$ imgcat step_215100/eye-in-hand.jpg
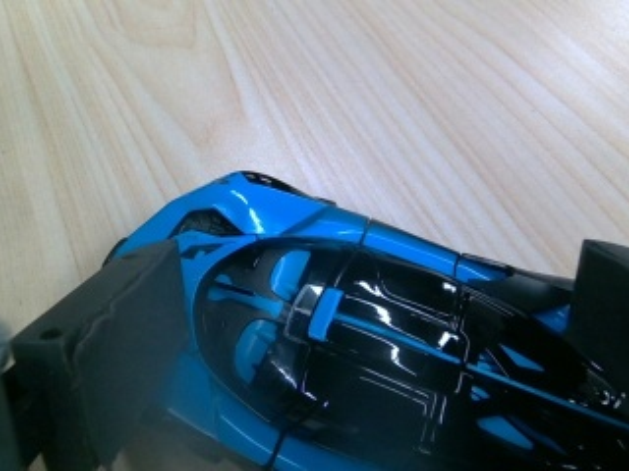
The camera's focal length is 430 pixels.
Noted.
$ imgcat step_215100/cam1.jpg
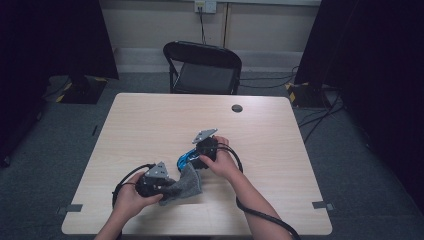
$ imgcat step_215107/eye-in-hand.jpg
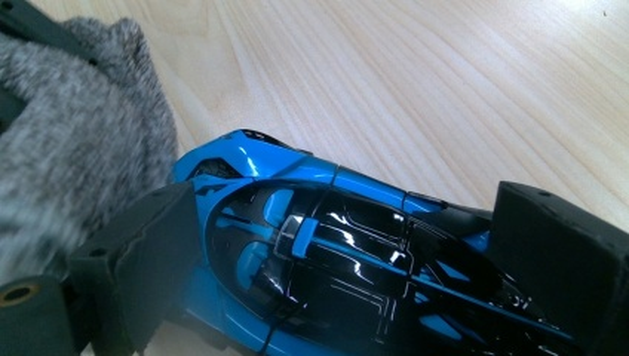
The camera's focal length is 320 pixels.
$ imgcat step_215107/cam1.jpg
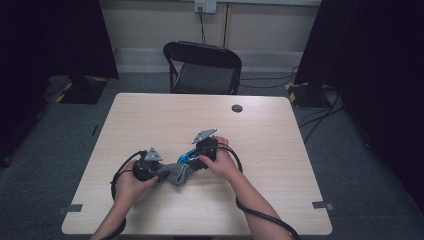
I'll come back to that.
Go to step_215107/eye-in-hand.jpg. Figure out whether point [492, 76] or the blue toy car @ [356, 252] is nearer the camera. blue toy car @ [356, 252]
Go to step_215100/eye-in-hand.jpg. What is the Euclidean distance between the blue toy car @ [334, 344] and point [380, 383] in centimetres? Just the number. 1.1
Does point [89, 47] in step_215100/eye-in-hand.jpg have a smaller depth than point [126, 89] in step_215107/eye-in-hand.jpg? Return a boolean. False
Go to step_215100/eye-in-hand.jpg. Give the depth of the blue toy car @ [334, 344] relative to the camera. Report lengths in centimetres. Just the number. 7.9
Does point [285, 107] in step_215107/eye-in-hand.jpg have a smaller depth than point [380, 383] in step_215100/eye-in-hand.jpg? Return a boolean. False
